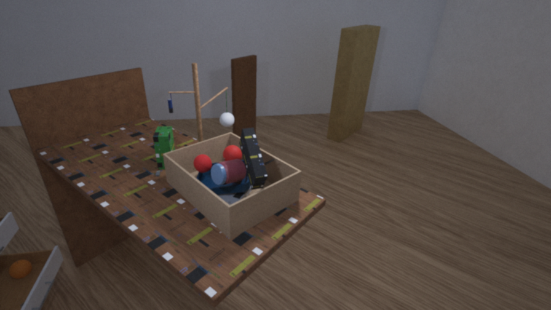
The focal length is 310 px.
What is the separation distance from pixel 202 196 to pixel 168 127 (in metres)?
0.417

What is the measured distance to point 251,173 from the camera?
0.979 meters

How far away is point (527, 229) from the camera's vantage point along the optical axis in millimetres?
2110

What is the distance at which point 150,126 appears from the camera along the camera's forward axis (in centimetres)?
160.4

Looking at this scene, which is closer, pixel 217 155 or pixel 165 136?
pixel 165 136

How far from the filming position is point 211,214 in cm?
96.8

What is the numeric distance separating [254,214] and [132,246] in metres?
1.213

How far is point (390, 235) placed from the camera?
6.565 feet

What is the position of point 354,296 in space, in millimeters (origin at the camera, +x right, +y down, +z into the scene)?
(406, 724, 1595)

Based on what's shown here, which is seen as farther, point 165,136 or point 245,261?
point 165,136

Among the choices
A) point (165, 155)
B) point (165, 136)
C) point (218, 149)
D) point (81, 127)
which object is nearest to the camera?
point (165, 155)

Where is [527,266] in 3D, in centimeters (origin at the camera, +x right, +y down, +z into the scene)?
(147.6, 65.0, 182.1)

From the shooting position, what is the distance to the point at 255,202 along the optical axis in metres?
0.940

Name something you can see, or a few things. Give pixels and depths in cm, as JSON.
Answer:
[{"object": "ball", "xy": [227, 119], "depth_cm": 138.5}, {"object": "box", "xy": [163, 144], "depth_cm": 119.3}, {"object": "jar", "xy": [228, 171], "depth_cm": 99.1}]

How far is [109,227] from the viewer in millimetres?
1755

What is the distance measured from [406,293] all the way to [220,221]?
121.5 centimetres

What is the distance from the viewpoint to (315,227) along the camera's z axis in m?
2.033

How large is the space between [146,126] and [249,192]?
31.17 inches
